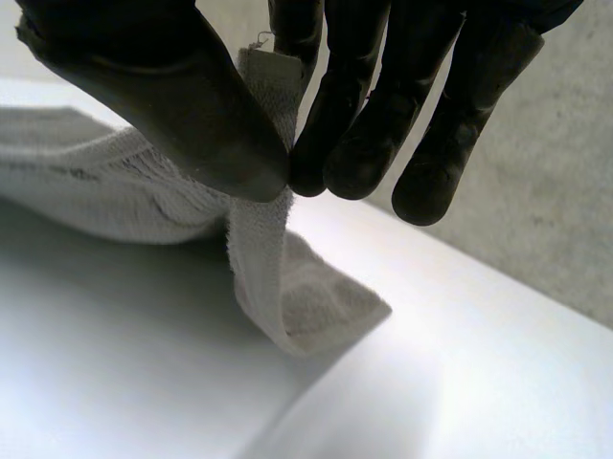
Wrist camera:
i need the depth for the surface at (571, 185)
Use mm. 572 mm
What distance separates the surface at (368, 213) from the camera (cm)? 70.2 cm
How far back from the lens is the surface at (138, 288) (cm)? 34.1 cm
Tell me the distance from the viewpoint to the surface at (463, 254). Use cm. 66.7 cm
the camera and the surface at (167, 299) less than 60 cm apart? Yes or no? Yes
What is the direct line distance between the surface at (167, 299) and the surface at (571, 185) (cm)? 59.6 cm
